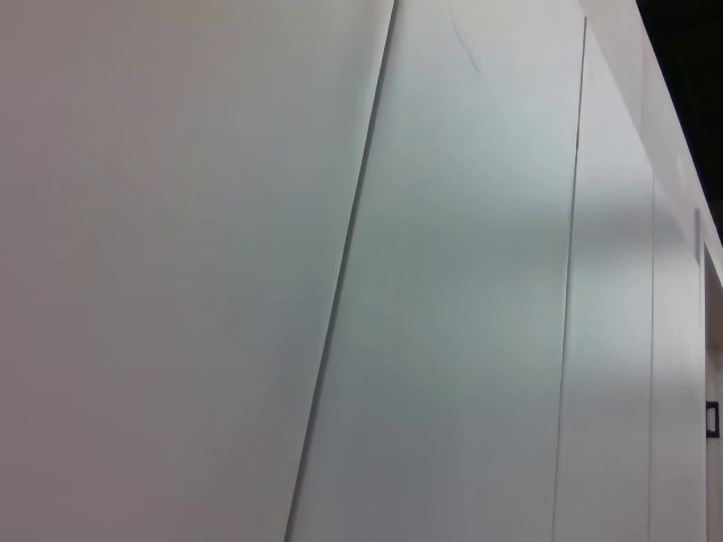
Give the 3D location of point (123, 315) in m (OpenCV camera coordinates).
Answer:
(-0.097, 0.018, 0.291)

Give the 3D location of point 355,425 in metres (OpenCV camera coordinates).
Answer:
(0.001, 0.091, 0.415)

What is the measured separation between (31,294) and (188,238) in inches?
3.03

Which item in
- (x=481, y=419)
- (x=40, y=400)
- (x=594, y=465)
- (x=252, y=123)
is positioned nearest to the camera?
(x=40, y=400)

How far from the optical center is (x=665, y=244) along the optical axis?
116.9 centimetres

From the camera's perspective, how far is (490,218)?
58.9 centimetres

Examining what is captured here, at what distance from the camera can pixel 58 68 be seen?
274mm

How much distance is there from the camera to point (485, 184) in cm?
58.1

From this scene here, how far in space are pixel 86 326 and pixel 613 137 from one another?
0.808 m

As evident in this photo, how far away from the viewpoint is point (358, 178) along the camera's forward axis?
43.0 centimetres

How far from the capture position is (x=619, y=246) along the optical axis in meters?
0.926

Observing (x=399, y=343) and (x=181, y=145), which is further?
(x=399, y=343)

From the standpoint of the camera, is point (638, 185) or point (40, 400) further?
point (638, 185)

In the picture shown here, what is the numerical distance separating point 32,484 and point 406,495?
0.262 meters

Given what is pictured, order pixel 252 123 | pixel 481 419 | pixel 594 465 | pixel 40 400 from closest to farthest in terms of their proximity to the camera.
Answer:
pixel 40 400 → pixel 252 123 → pixel 481 419 → pixel 594 465

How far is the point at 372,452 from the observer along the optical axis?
429mm

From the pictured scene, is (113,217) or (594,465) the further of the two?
(594,465)

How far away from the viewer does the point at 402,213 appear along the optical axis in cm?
47.0

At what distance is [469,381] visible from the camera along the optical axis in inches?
21.37

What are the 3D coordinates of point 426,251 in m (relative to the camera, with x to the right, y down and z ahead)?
(0.052, -0.016, 0.495)

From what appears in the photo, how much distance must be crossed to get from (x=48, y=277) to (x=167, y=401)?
77 millimetres

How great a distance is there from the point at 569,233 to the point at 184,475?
1.852ft

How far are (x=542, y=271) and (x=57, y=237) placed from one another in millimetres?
515
